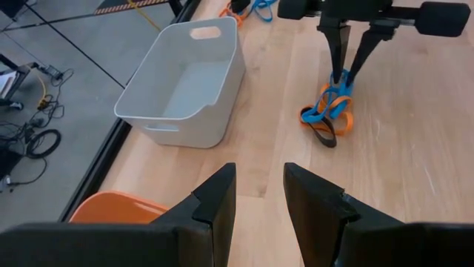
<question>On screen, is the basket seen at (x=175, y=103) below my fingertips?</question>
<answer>No.</answer>
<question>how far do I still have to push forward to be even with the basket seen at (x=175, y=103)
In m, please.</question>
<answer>0.309 meters from the fingertips.</answer>
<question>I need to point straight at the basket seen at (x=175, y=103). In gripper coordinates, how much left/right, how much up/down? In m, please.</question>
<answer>Go 0.121 meters to the left and 0.033 meters down.</answer>
